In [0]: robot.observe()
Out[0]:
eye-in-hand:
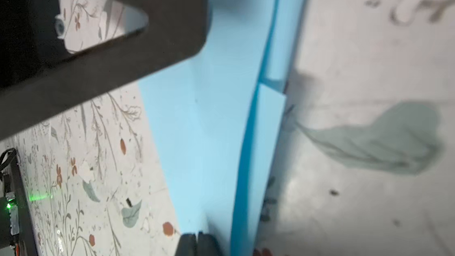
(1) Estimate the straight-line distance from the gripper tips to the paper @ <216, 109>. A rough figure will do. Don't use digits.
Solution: five centimetres
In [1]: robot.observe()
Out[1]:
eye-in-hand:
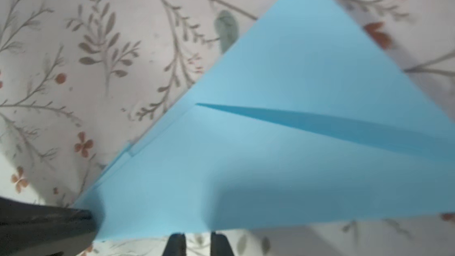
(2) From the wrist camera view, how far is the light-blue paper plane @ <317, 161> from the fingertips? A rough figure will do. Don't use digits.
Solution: five centimetres
